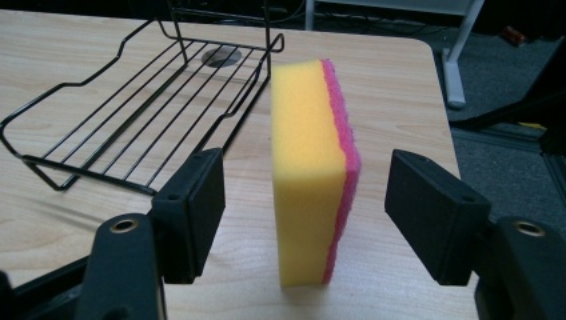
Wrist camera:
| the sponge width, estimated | 2.9 cm |
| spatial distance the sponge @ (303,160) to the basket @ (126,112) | 25.9 cm |
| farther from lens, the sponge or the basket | the basket |
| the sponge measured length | 12.4 cm |
